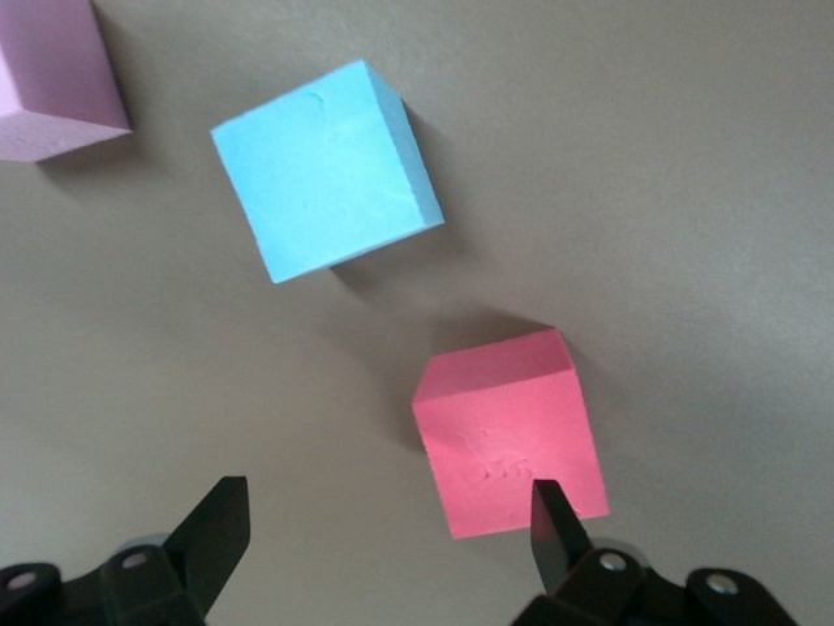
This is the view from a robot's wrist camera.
<question>Measured from the gripper's fingertips, which is closer: the light blue block @ (x=325, y=171) or the loose red block @ (x=508, y=431)? Format: JSON</question>
<answer>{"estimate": "loose red block"}</answer>
<question>Image question: is the pink block @ (x=52, y=71) up or down from the loose red block @ (x=508, y=431)? Format: JSON</question>
<answer>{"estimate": "up"}</answer>
<question>On the image's horizontal axis, does the loose red block @ (x=508, y=431) fall left or right of the pink block @ (x=52, y=71)? Format: JSON</question>
<answer>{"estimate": "right"}</answer>
